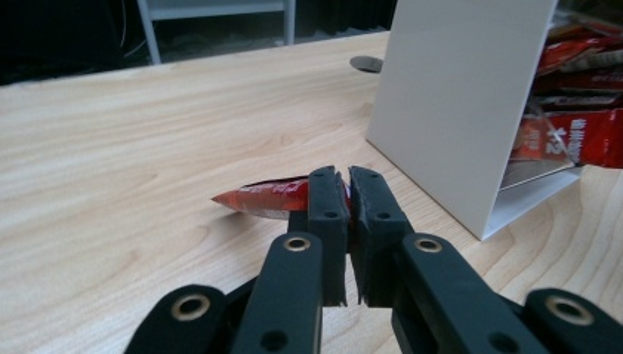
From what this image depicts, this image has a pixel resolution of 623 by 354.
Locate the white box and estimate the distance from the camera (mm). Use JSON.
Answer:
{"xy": [456, 102], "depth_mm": 195}

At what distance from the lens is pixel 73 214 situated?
0.653ft

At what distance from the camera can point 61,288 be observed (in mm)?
166

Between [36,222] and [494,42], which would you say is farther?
[36,222]

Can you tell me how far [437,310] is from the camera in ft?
0.18

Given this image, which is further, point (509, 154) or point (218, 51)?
point (218, 51)

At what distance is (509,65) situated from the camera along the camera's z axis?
162mm

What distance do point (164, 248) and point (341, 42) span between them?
0.37 meters

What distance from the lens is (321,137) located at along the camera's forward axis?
28.2 cm

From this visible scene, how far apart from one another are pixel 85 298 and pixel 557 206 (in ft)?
1.05

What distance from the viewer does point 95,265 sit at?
0.18m

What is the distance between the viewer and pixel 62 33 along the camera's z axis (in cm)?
124.6

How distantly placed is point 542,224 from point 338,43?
13.00 inches

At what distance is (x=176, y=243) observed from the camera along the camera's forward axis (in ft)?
0.63

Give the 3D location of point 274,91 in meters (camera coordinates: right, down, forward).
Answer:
(-0.038, -0.088, 0.331)

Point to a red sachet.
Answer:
(265,197)

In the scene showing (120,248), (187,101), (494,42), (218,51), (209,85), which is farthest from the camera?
(218,51)

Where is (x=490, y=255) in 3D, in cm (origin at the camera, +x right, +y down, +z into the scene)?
(11.6, 5.1, 20.7)

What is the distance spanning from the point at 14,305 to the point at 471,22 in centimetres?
27.5
